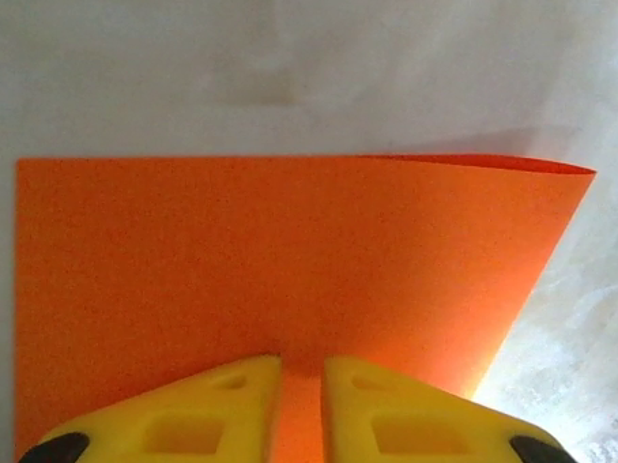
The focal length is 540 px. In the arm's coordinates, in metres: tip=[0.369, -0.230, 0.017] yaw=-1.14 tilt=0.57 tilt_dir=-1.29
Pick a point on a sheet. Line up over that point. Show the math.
Sheet: pixel (275, 262)
Spot straight below the gripper: (293, 374)
Error right in the image ≈ -0.003 m
Error up in the image ≈ 0.028 m
Image right, in the arm's axes = (cos(yaw), sin(yaw)) = (cos(-1.14), sin(-1.14)) = (0.418, -0.909)
Image up, in the arm's axes = (-sin(yaw), cos(yaw)) = (0.909, 0.418)
Move = error right × image right + error up × image up = -0.003 × (0.418, -0.909) + 0.028 × (0.909, 0.418) = (0.024, 0.014) m
Goal = tip + move = (0.369, -0.230) + (0.024, 0.014) = (0.393, -0.216) m
Length of the move = √(0.024² + 0.014²) = 0.028 m
Lined up already (within 0.02 m)? 0.028 ≥ 0.02, so no
